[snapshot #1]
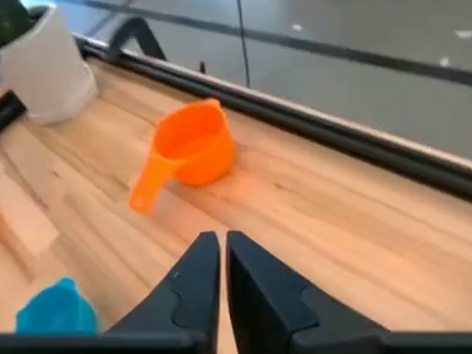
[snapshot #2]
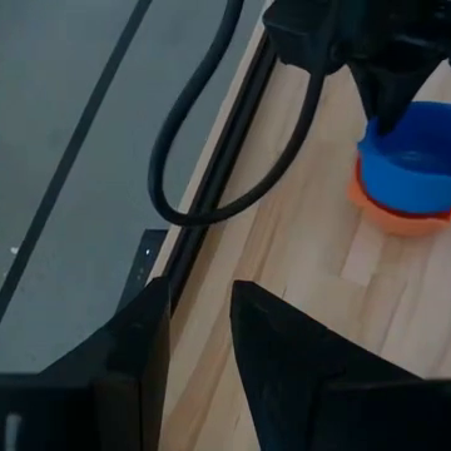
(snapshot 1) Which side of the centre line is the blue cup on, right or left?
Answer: left
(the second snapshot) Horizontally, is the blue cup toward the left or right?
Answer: right
